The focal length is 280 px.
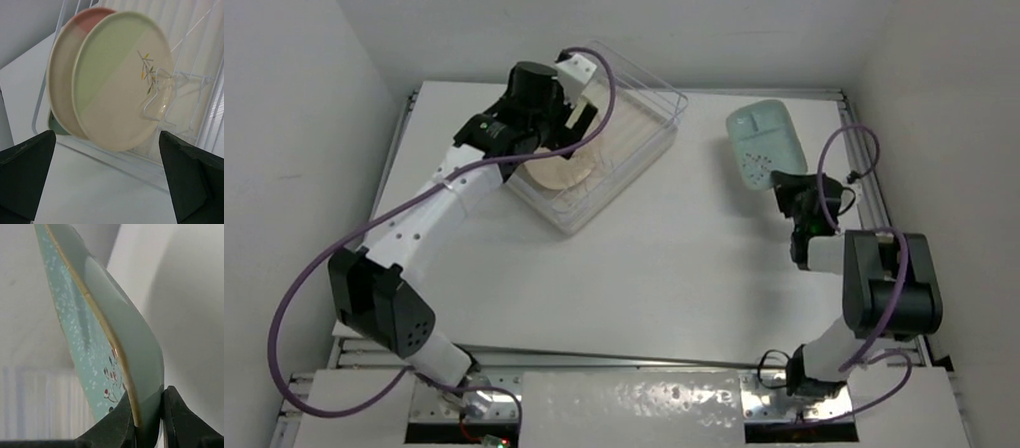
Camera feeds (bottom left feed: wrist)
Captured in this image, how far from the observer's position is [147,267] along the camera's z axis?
1.134ft

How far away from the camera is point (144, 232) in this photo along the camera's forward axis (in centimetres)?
35.7

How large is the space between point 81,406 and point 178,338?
33.6cm

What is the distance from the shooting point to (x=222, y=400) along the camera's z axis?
224mm

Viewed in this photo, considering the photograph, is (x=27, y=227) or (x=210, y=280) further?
(x=27, y=227)

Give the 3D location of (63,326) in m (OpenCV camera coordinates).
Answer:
(-0.044, -0.008, 0.271)

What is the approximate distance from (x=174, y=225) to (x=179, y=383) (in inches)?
6.56

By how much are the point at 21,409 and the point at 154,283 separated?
0.579 metres

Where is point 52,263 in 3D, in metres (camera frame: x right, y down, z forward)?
(-0.047, -0.059, 0.240)

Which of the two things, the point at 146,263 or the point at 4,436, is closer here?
the point at 146,263

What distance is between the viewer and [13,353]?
0.628 meters

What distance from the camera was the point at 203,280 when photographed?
24.7 cm

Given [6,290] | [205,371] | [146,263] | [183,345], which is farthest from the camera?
[6,290]

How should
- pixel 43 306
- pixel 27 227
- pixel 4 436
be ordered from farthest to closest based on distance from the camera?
pixel 4 436 > pixel 43 306 > pixel 27 227

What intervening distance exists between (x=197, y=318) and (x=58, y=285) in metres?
0.128

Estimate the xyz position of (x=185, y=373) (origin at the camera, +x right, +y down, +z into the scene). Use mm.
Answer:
(73, 38, 272)

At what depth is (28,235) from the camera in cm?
46.7

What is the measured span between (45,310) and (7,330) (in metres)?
0.084

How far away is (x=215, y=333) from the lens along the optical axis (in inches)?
9.17

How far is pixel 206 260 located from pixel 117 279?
0.672ft

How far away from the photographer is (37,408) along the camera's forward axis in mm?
784

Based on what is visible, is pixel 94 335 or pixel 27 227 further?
pixel 27 227

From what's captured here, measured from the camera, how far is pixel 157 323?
12.66 inches
